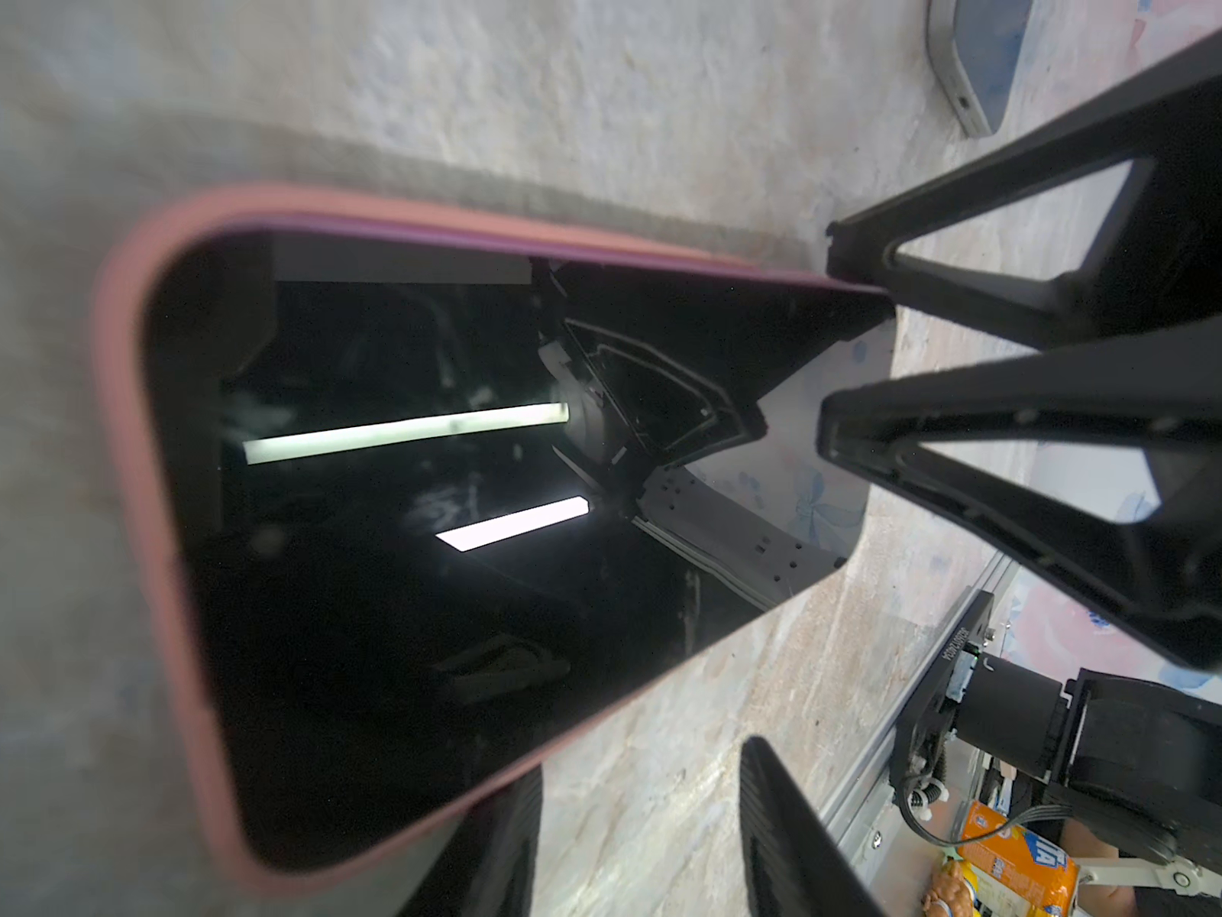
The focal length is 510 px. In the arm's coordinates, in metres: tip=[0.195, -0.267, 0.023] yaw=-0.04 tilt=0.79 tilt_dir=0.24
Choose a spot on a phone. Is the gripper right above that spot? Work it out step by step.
Phone: pixel (419, 403)
Where the gripper would land: (577, 719)
Error right in the image ≈ -0.029 m
Error up in the image ≈ 0.064 m
Image right, in the arm's axes = (cos(yaw), sin(yaw)) = (cos(-0.04), sin(-0.04)) = (0.999, -0.040)
Image up, in the arm's axes = (-sin(yaw), cos(yaw)) = (0.040, 0.999)
Move = error right × image right + error up × image up = -0.029 × (0.999, -0.040) + 0.064 × (0.040, 0.999) = (-0.026, 0.065) m
Target = tip + move = (0.195, -0.267) + (-0.026, 0.065) = (0.169, -0.202) m
Distance to move = √((-0.026)² + 0.065²) = 0.070 m
Lined up (within 0.02 m)? 0.070 ≥ 0.02, so no
